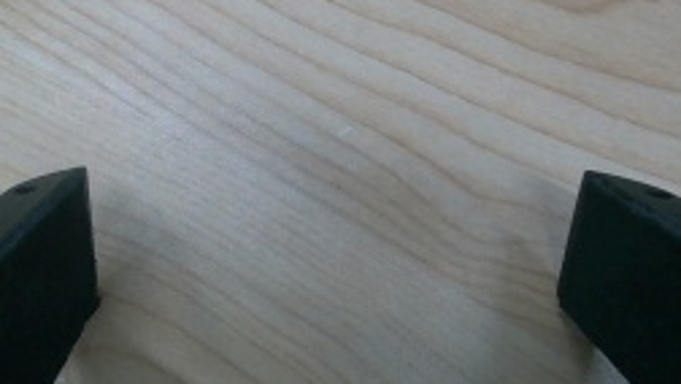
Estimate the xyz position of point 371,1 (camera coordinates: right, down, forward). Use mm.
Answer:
(7, -42, 131)

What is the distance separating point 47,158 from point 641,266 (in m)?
0.098

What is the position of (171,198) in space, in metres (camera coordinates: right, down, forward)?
(-0.031, 0.001, 0.105)

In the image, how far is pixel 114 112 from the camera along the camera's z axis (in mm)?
112

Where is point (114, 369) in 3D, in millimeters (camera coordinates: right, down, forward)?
(-36, 28, 91)

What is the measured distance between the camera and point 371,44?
0.125 m

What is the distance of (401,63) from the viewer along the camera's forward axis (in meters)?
0.124

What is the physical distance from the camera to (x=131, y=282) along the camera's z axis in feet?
0.319

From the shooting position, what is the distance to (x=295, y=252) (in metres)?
0.103

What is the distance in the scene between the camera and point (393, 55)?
0.409 ft

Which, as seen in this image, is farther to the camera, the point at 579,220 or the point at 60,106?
the point at 60,106

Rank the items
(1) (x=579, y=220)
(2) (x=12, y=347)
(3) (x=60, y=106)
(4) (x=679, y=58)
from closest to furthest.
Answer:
(2) (x=12, y=347), (1) (x=579, y=220), (3) (x=60, y=106), (4) (x=679, y=58)

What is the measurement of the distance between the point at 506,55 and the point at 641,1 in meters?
0.036

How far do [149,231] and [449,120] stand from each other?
0.061 metres

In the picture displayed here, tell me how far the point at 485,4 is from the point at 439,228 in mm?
56

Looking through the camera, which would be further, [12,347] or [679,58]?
[679,58]

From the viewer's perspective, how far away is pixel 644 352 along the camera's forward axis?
0.259ft

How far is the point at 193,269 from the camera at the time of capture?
99 millimetres

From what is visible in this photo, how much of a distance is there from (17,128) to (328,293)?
0.068m

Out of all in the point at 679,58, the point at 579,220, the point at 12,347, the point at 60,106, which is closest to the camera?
the point at 12,347

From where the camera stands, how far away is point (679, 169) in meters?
0.119

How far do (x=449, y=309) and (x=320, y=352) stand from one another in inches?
0.91
